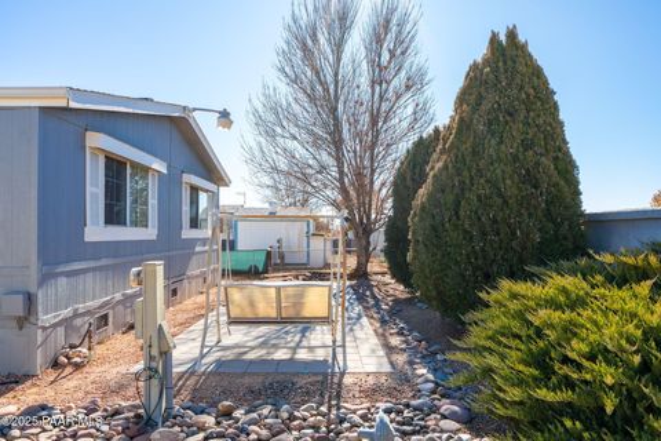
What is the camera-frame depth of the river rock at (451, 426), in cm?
295.0
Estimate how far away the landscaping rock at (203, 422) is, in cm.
304.7
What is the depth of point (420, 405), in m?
3.311
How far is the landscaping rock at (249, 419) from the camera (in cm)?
306.8
